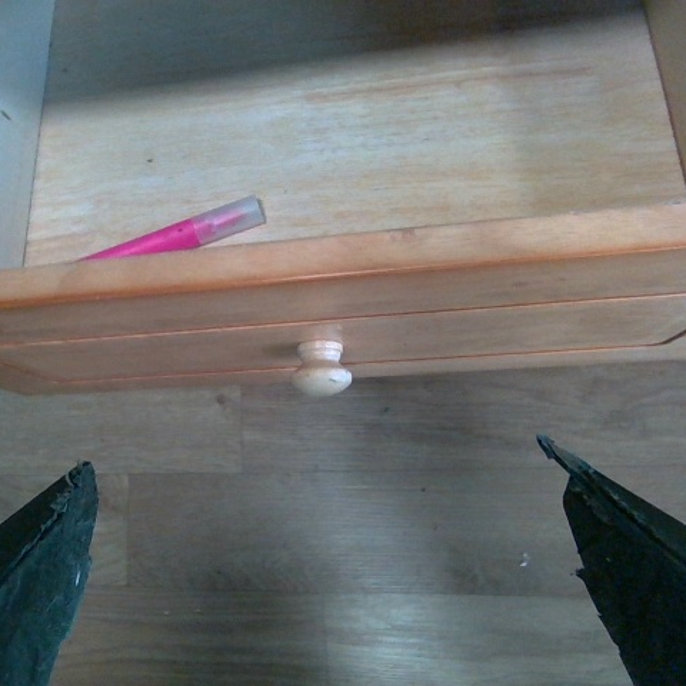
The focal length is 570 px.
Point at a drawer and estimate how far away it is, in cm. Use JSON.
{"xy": [489, 182], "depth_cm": 28.3}
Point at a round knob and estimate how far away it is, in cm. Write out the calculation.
Location: (320, 378)
Endpoints: (321, 340), (321, 396)
Apparent size = 396 - 340 = 56 px
Actual size ~ 2.3 cm
Distance from the camera = focal length * actual size / apparent size = 570 * 2.3 / 56 = 23.4 cm
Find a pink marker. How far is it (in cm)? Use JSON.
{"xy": [240, 215], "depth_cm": 28.8}
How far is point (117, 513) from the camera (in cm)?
57.6
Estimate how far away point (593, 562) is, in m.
0.090
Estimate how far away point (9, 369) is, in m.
0.267
